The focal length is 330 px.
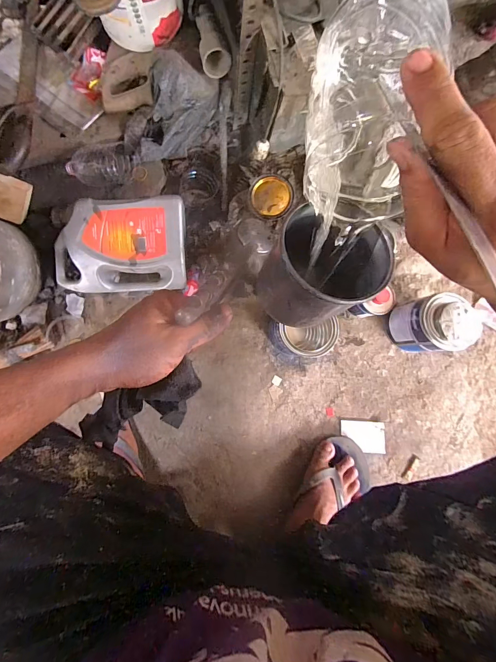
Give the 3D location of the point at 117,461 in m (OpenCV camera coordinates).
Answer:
(-0.159, 0.150, 0.400)

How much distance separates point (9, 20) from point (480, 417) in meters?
1.379

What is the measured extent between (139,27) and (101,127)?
203mm

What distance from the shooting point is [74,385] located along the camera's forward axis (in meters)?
0.248

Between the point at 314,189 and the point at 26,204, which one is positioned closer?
the point at 314,189

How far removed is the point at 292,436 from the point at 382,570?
0.367m

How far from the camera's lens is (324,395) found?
748 mm

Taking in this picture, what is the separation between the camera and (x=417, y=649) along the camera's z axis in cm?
32.9

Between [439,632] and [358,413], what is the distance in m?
0.437

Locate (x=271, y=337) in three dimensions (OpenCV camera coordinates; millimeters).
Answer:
(43, 6, 729)

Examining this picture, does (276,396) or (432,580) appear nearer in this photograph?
(432,580)

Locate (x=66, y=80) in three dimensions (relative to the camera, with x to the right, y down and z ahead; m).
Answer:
(-0.406, -0.559, 0.612)

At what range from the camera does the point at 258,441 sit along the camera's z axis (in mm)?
707

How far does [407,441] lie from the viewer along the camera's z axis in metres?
0.750

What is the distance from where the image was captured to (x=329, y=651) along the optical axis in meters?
0.260

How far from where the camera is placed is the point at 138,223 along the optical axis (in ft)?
2.030

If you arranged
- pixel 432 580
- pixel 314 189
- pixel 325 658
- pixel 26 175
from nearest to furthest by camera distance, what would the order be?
1. pixel 314 189
2. pixel 325 658
3. pixel 432 580
4. pixel 26 175

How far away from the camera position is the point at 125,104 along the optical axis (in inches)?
23.68

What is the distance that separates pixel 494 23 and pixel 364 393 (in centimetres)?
76.8

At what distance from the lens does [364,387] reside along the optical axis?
2.480ft

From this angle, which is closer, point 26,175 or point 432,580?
point 432,580

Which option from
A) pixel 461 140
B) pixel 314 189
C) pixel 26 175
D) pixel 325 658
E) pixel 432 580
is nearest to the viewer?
pixel 461 140

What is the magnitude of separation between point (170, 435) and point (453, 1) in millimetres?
1020
